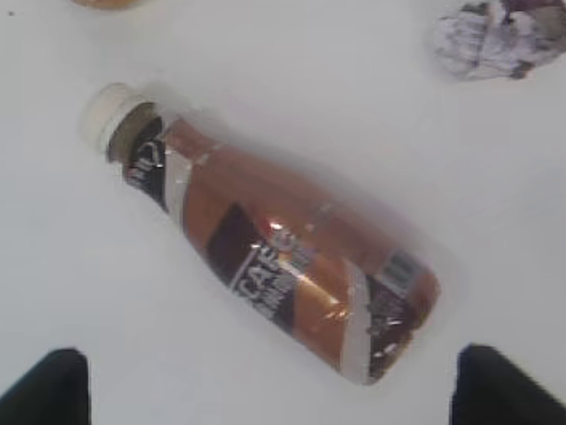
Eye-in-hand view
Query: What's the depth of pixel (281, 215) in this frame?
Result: Roughly 0.316 m from the viewpoint.
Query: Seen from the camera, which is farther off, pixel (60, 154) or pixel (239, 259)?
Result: That would be pixel (60, 154).
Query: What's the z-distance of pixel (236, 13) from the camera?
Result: The depth is 0.361 m.
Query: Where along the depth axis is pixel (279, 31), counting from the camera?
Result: Estimated at 0.358 m.
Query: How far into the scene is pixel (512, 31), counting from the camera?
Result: Roughly 0.319 m from the viewpoint.
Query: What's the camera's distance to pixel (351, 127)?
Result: Depth: 0.357 m.
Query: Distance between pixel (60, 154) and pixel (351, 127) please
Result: Straight line: 0.145 m.
